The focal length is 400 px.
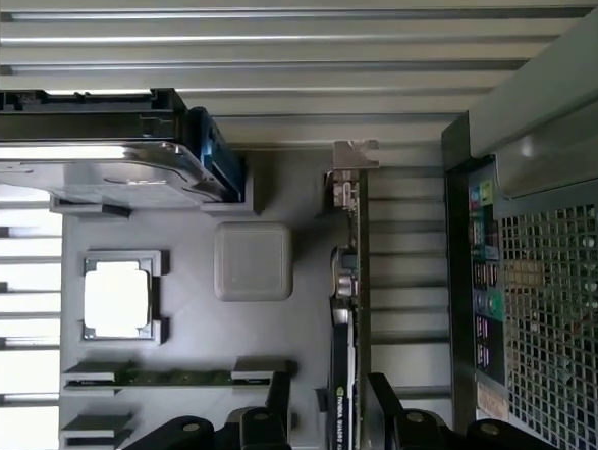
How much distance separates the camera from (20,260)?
0.289m

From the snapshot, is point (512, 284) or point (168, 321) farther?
point (168, 321)

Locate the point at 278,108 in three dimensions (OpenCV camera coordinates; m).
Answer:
(-0.015, -0.086, 0.299)

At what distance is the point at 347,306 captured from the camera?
0.211 meters

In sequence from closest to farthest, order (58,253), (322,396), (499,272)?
(499,272) → (322,396) → (58,253)

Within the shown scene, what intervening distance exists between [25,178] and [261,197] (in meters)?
0.146

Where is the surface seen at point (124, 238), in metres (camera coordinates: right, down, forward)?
(-0.124, 0.009, 0.283)

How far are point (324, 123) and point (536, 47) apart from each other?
17.1 cm

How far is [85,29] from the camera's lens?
302 millimetres

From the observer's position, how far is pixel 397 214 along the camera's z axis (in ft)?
0.961

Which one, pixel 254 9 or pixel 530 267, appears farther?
pixel 254 9

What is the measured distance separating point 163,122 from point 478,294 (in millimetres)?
224

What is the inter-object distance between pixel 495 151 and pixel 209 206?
0.175 meters

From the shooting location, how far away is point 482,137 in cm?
22.7

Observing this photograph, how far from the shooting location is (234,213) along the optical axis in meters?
0.263

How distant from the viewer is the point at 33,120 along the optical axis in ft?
0.450

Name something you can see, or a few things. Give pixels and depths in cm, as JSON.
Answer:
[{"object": "processor", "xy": [120, 297], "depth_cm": 26.5}, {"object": "gpu", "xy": [351, 289], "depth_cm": 20.9}]

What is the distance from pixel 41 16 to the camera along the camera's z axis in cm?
30.3
